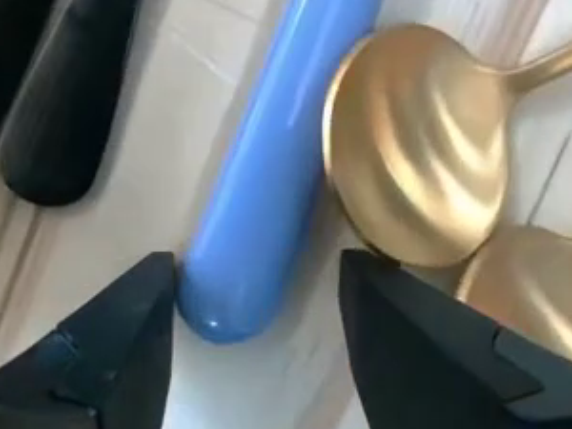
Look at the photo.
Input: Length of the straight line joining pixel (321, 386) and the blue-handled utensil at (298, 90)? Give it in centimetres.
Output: around 5.2 cm
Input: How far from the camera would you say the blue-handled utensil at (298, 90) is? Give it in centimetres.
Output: around 9.6 cm
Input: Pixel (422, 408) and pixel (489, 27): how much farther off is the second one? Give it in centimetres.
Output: around 2.6 cm
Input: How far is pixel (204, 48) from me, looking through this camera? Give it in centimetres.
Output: around 9.7 cm
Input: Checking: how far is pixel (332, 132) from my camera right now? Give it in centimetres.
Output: around 9.5 cm
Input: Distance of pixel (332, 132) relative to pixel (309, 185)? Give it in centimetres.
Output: around 1.0 cm
